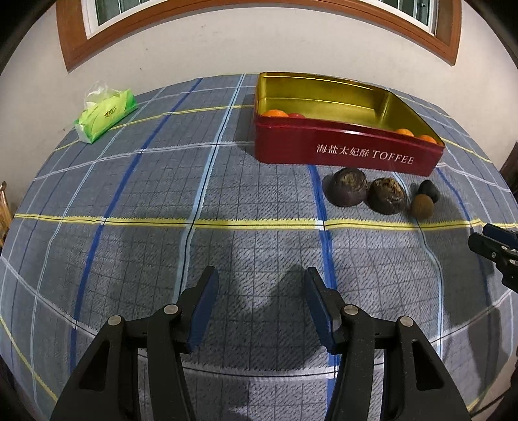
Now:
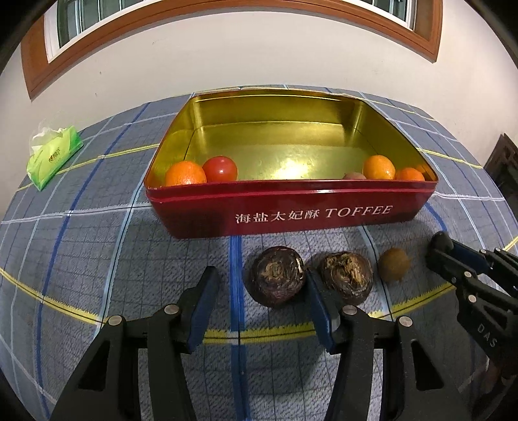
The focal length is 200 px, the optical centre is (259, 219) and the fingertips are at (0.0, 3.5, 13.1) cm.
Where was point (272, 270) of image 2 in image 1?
[349, 179]
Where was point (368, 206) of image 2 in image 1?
[398, 154]
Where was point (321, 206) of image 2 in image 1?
[370, 147]
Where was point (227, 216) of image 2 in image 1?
[312, 144]
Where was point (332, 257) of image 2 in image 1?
[379, 179]
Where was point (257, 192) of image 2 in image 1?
[334, 129]
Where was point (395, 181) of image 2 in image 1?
[415, 138]
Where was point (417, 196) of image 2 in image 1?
[430, 155]
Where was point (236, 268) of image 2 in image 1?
[316, 182]
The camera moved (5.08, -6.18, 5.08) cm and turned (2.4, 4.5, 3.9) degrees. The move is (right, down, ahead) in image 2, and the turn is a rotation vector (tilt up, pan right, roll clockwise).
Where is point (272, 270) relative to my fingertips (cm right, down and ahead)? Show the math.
Match in image 1: (349, 179)
Lens distortion: too large to triangulate
Estimated depth ≈ 10.7 cm
Right of the camera = (x - centre x) · depth / focal length = (272 - 259) · 10.7 / 200 = 0.7 cm
Down from the camera = (y - centre y) · depth / focal length = (270 - 219) · 10.7 / 200 = 2.7 cm
Offset = (right, down, depth) - fingertips = (0.7, 2.7, 10.7) - (0.0, 3.5, 13.1) = (0.7, -0.8, -2.4) cm
Would the fingertips close on that exact spot? maybe
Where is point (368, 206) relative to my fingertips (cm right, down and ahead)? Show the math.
Match in image 1: (398, 154)
Lens distortion: too large to triangulate
Estimated depth ≈ 12.9 cm
Right of the camera ≈ 7.9 cm
Down from the camera ≈ -0.9 cm
Offset = (right, down, depth) - fingertips = (7.9, -0.9, 12.9) - (0.0, 3.5, 13.1) = (7.9, -4.4, -0.2) cm
Would the fingertips close on that exact spot? no
